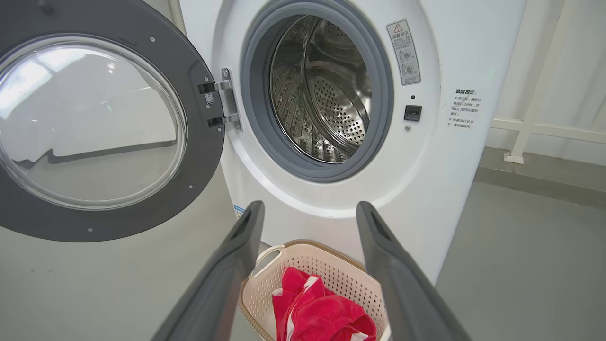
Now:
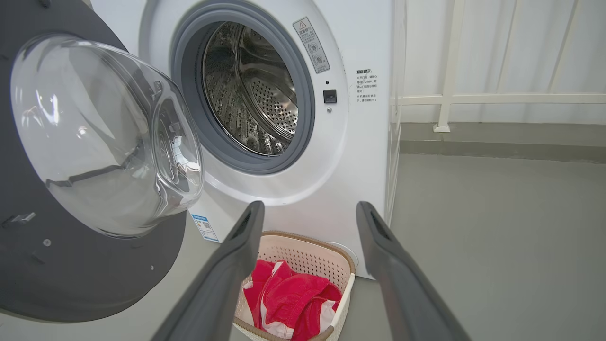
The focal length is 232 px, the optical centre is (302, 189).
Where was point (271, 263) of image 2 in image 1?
[305, 274]
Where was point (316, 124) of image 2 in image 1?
[388, 140]
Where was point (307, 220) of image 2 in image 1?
[351, 239]
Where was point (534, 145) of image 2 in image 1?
out of view
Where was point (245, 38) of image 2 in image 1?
[318, 34]
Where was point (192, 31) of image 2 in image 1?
[271, 22]
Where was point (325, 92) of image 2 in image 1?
[407, 107]
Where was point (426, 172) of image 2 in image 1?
[487, 205]
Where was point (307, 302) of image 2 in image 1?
[337, 330]
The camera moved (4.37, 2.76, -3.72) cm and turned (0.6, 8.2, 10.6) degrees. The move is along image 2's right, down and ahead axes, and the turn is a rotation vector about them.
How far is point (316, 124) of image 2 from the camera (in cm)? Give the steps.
Same point in image 1: (388, 140)
Lens distortion: small
Without the rotation = (388, 140) rotated by (-0.6, -8.2, -10.6) degrees = (342, 133)
Parallax in x = 342 - 316 = 26 px
Pixels from centre = 342 - 302 = 40 px
Depth = (focal length * move right - pixels from centre * move ahead) / parallax = (232 * 4.37 - 40 * (-3.72)) / 26 = (1013.84 - (-148.8)) / 26 = 1162.64 / 26 = 44.7 cm
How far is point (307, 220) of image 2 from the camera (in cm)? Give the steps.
Same point in image 1: (351, 239)
Lens distortion: small
Without the rotation = (351, 239) rotated by (-0.6, -8.2, -10.6) degrees = (326, 234)
Parallax in x = 326 - 307 = 19 px
Pixels from centre = 326 - 302 = 24 px
Depth = (focal length * move right - pixels from centre * move ahead) / parallax = (232 * 4.37 - 24 * (-3.72)) / 19 = (1013.84 - (-89.28)) / 19 = 1103.12 / 19 = 58.1 cm
